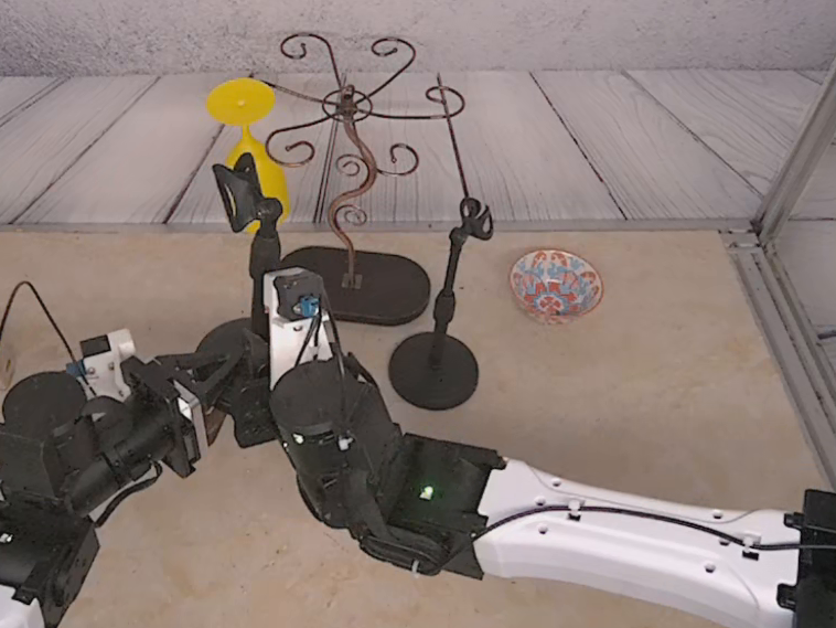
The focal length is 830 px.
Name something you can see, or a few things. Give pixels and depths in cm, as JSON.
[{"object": "black microphone stand pole", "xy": [471, 213], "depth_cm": 92.4}, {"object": "scrolled wire holder", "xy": [351, 108], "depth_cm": 92.0}]
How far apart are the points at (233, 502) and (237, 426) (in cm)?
35.6
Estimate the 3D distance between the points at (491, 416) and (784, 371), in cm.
40.1
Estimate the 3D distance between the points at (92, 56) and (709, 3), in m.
0.77
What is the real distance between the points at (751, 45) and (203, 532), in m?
0.90
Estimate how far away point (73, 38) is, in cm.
104.7
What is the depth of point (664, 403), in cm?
104.3
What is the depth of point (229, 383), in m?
0.62
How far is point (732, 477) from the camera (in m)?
1.01
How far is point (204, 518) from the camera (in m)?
0.95
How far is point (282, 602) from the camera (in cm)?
88.2
